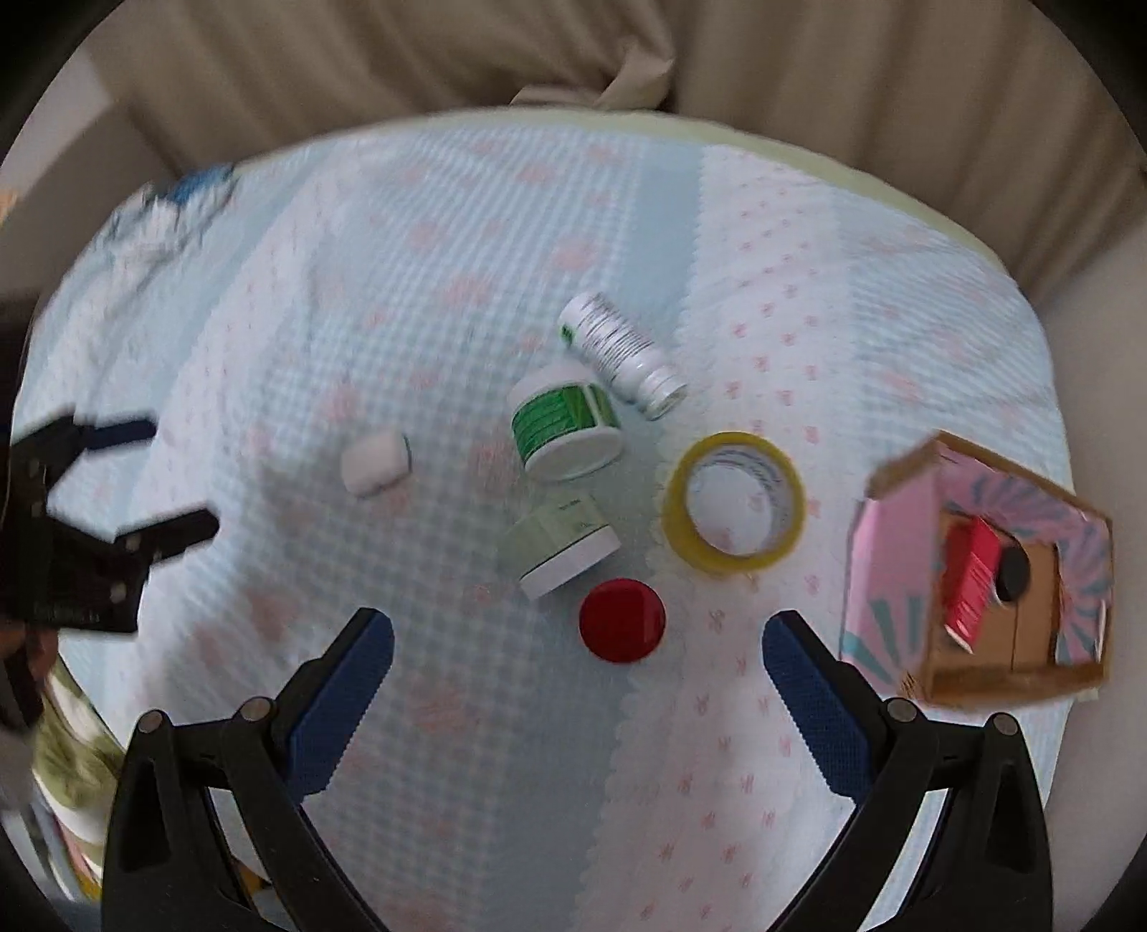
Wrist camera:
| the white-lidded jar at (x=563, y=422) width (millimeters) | 64 |
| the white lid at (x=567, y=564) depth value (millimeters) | 238 |
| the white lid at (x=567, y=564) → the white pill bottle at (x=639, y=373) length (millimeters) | 141 |
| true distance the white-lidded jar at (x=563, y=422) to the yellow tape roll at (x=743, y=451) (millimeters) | 127 |
